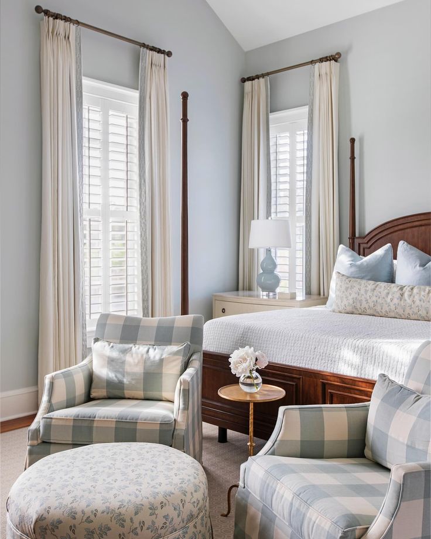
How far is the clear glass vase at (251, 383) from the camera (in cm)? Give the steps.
Edge pixels: (238, 381), (262, 381)
Physical size ≈ 11.1 cm
Size in pixels = 262 − 238 = 24 px
Focal length ≈ 520 px
Depth = focal length × physical size / size in pixels = 520 × 11.1 / 24 = 240.5 cm
